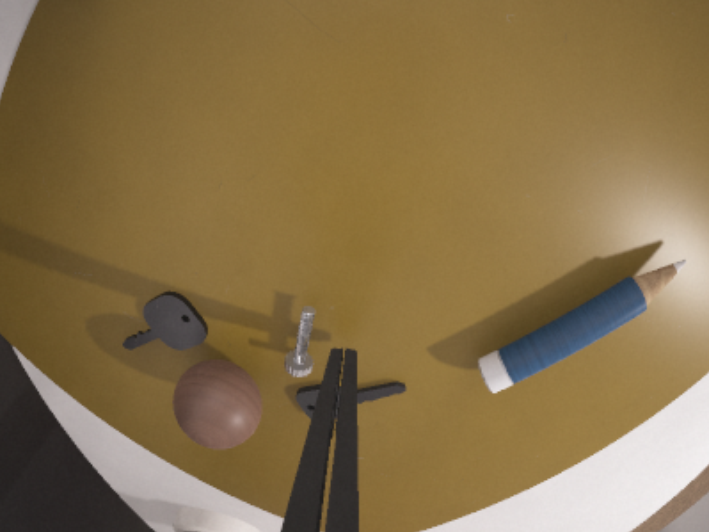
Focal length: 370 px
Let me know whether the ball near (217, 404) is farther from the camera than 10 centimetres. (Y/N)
Y
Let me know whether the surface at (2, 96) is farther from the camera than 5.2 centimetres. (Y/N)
Y
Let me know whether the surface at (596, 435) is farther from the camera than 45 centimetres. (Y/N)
N
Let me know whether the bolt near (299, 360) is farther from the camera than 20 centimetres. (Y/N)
N
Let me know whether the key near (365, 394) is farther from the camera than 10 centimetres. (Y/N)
Y
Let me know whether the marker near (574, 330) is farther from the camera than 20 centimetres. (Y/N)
N
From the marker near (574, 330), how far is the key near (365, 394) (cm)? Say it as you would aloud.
nine centimetres
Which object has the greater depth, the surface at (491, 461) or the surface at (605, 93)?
the surface at (491, 461)
